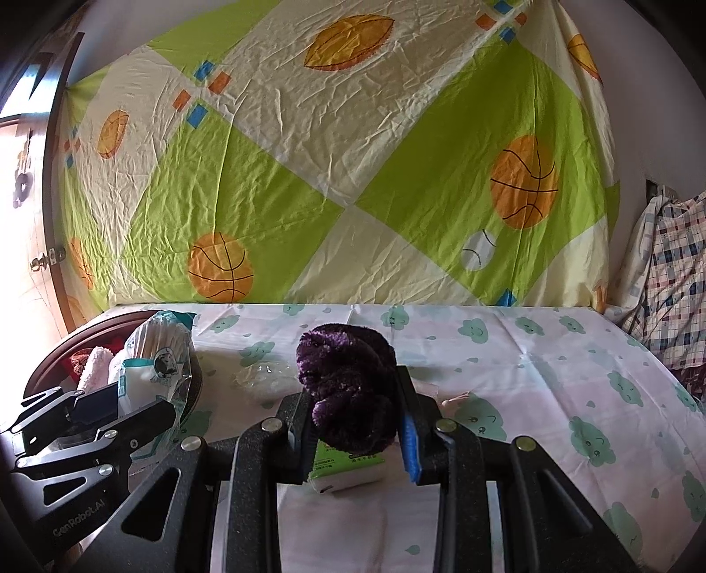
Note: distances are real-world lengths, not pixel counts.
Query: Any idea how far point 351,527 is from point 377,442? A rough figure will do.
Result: 10 cm
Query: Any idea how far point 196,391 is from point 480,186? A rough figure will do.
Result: 49 cm
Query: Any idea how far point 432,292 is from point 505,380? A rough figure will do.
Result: 23 cm
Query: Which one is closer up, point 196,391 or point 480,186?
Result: point 196,391
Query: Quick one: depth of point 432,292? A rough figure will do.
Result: 45 cm
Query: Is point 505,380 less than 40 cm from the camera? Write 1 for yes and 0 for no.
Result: 1
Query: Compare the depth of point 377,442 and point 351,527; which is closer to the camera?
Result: point 377,442
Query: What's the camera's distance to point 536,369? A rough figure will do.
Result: 26 cm
